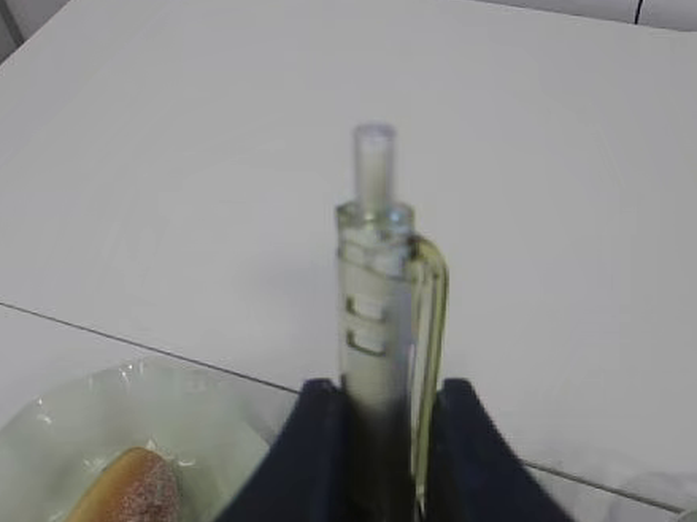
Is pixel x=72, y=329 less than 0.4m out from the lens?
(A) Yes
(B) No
(B)
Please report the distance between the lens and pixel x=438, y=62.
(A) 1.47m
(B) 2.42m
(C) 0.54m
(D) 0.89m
(D)
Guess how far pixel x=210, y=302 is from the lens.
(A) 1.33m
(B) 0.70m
(B)
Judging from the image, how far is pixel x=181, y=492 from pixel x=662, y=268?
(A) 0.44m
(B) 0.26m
(A)
